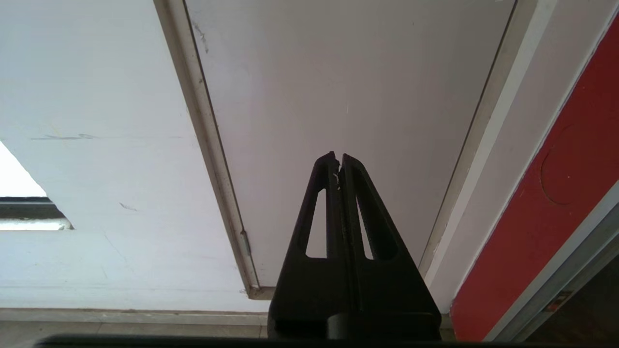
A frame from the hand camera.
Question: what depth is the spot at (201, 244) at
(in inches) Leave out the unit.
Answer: 33.0

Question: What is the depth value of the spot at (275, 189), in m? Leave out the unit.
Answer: 0.740

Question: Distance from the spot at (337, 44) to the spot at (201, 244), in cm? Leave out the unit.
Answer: 61.3

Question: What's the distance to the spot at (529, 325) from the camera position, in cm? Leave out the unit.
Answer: 68.5

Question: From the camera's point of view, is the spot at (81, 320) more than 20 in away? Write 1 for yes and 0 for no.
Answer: 1

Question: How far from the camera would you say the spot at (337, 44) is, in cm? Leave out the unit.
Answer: 51.8

